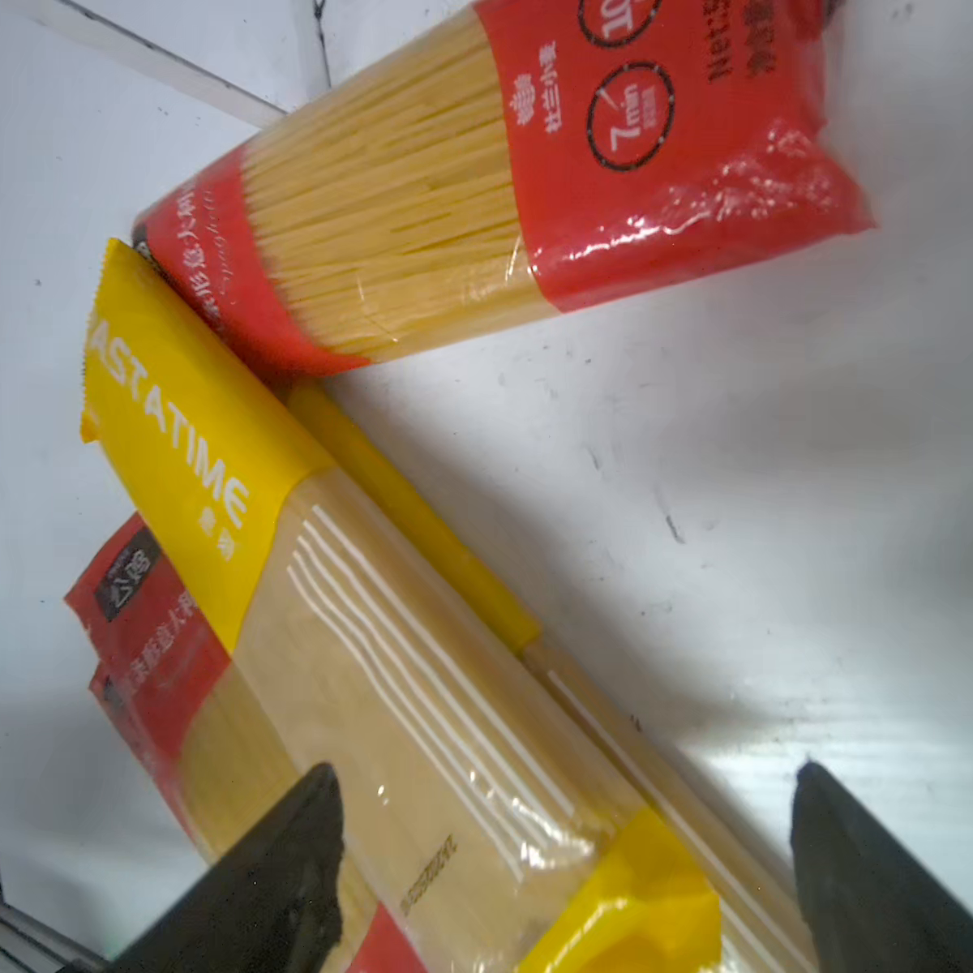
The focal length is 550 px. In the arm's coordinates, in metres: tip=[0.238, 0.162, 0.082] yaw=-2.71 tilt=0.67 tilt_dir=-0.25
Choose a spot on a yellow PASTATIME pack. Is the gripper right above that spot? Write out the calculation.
Yellow PASTATIME pack: pixel (207, 447)
Spot straight below the gripper: (696, 652)
Offset right in the picture ~ -0.158 m
Offset up in the picture ~ 0.054 m
Picture right, in the arm's axes = (cos(yaw), sin(yaw)) = (cos(-2.71), sin(-2.71)) = (-0.908, -0.418)
Picture up, in the arm's axes = (-sin(yaw), cos(yaw)) = (0.418, -0.908)
Move = offset right * picture right + offset up * picture up = -0.158 * (-0.908, -0.418) + 0.054 * (0.418, -0.908) = (0.166, 0.017) m
Target = tip + move = (0.238, 0.162) + (0.166, 0.017) = (0.404, 0.179) m
Distance to move = sqrt(0.166**2 + 0.017**2) = 0.167 m
Lined up (within 0.02 m)? 0.167 >= 0.02, so no
